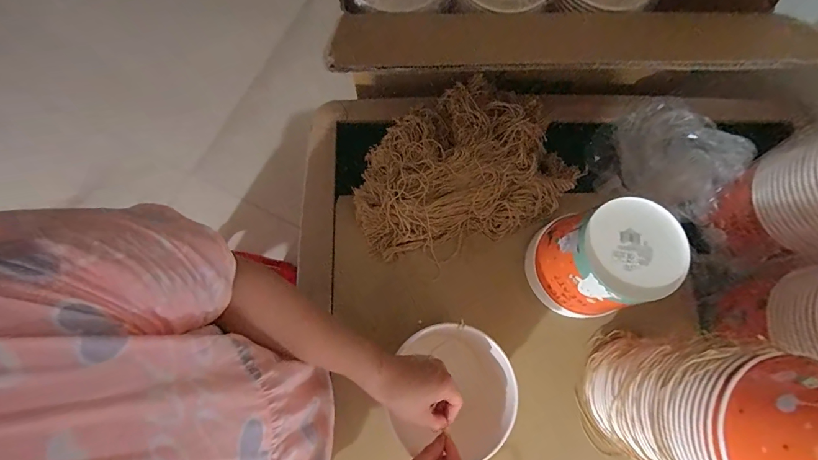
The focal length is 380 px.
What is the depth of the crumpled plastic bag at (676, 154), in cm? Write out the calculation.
Edge pixels: (615, 122), (731, 182)
Real size ≈ 21.1 cm
Size in the image = sqrt((731 - 615)^2 + (182 - 122)^2) = 131 px
Distance = focal length * real size / size in the image = 380 * 21.1 / 131 = 61.2 cm
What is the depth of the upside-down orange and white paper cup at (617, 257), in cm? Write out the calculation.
Edge pixels: (528, 283), (684, 232)
Real size ≈ 23.5 cm
Size in the image = sqrt((684 - 528)^2 + (283 - 232)^2) = 164 px
Distance = focal length * real size / size in the image = 380 * 23.5 / 164 = 54.5 cm
